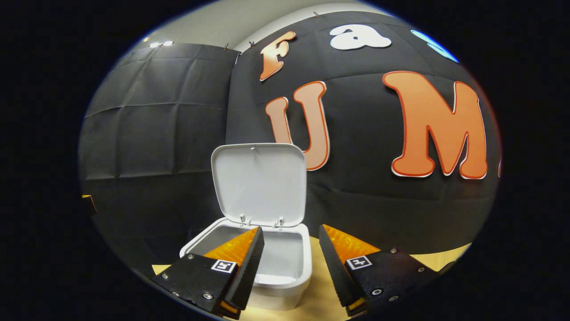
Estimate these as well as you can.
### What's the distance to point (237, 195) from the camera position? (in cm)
28.2 cm

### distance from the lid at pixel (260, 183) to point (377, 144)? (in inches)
12.3 in

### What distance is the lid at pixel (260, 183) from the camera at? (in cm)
27.5 cm

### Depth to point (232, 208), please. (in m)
0.290 m

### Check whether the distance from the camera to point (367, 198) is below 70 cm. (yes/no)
yes

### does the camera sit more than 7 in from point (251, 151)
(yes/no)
yes

